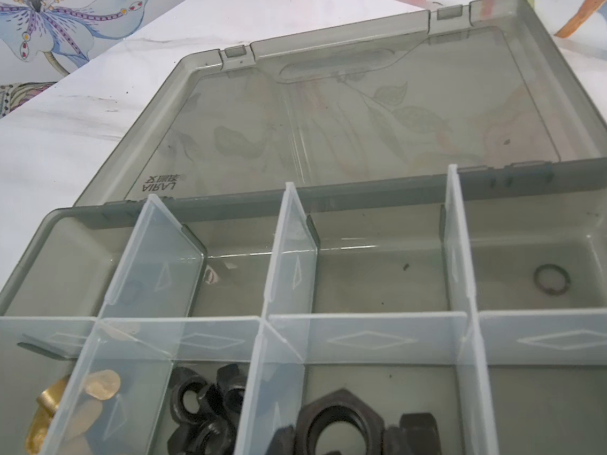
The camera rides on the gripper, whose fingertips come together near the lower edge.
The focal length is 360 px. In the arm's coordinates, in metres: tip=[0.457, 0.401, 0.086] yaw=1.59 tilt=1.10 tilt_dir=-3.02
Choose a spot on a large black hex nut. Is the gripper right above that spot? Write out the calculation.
Large black hex nut: pixel (336, 401)
Spot straight below the gripper: (328, 447)
Gap right in the image ≈ 0.002 m
Gap up in the image ≈ 0.010 m
Image right, in the arm's axes = (cos(yaw), sin(yaw)) = (cos(1.59), sin(1.59)) = (-0.019, 1.000)
Image up, in the arm's axes = (-sin(yaw), cos(yaw)) = (-1.000, -0.019)
Move = gap right · image right + gap up · image up = 0.002 · (-0.019, 1.000) + 0.010 · (-1.000, -0.019) = (-0.010, 0.002) m
Goal = tip + move = (0.457, 0.401) + (-0.010, 0.002) = (0.447, 0.403) m
Distance to move = √((-0.010)² + 0.002²) = 0.010 m
Lined up (within 0.02 m)? 0.010 < 0.02, so yes
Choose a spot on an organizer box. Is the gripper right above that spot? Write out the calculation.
Organizer box: pixel (583, 440)
Spot straight below the gripper: (328, 447)
Gap right in the image ≈ 0.087 m
Gap up in the image ≈ 0.007 m
Image right, in the arm's axes = (cos(yaw), sin(yaw)) = (cos(1.59), sin(1.59)) = (-0.019, 1.000)
Image up, in the arm's axes = (-sin(yaw), cos(yaw)) = (-1.000, -0.019)
Move = gap right · image right + gap up · image up = 0.087 · (-0.019, 1.000) + 0.007 · (-1.000, -0.019) = (-0.009, 0.087) m
Goal = tip + move = (0.457, 0.401) + (-0.009, 0.087) = (0.448, 0.488) m
Distance to move = √((-0.009)² + 0.087²) = 0.087 m
Lined up (within 0.02 m)? 0.087 ≥ 0.02, so no
